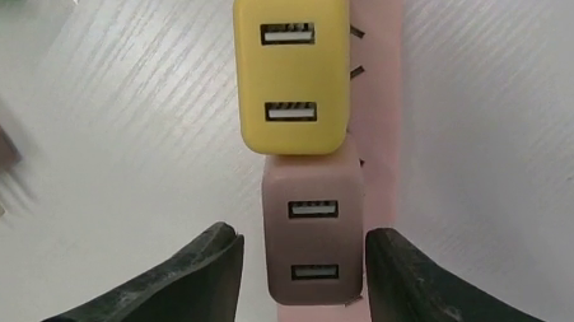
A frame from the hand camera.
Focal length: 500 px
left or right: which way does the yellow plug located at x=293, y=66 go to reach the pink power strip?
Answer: right
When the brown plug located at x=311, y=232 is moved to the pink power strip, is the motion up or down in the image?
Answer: up
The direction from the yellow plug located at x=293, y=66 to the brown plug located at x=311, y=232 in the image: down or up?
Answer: down
